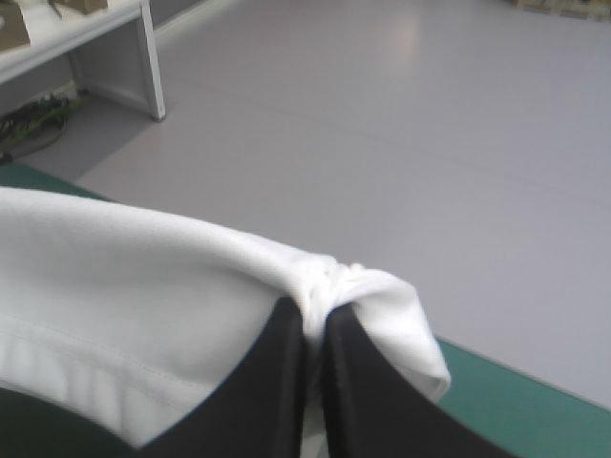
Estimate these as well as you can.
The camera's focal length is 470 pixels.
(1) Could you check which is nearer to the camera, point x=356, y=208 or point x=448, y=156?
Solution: Point x=356, y=208
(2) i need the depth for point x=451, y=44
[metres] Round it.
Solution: 3.3 m
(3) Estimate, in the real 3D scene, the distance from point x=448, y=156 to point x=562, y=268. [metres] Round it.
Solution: 0.8 m
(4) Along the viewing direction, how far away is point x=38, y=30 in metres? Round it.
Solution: 1.7 m
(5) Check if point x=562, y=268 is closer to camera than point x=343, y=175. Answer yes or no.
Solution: Yes
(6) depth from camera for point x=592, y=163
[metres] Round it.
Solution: 2.4 m
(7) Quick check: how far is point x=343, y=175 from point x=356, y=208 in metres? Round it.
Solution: 0.2 m
